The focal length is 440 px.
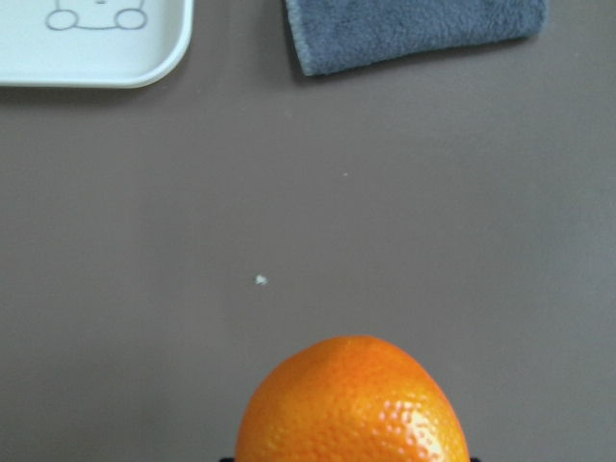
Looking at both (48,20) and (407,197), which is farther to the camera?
(48,20)

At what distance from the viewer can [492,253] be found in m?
0.219

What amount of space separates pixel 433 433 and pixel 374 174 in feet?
0.455

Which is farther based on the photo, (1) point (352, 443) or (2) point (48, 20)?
(2) point (48, 20)

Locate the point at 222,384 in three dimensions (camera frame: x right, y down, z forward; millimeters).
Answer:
(-45, 80, 231)

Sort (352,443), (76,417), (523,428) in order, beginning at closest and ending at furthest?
(352,443) < (523,428) < (76,417)

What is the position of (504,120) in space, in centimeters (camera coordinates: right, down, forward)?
(9.7, -5.4, 22.1)

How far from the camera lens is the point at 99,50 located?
0.801 ft

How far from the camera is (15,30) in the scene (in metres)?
0.250

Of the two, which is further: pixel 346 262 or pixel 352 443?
pixel 346 262

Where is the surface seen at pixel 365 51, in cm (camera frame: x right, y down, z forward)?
(2.7, -8.7, 21.8)

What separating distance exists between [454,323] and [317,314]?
68 mm

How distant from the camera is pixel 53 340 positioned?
0.244 meters

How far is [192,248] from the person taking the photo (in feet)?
0.777

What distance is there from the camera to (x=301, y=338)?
0.228 meters

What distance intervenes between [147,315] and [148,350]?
19 millimetres

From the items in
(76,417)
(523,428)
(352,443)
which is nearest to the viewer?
(352,443)

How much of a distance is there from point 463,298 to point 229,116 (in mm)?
153

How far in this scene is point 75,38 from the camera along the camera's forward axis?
0.246 meters

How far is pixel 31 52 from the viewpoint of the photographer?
24.8 cm

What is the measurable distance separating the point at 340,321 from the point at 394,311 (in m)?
0.028

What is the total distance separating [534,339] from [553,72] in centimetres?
13.1

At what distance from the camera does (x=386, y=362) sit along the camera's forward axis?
4.89 inches
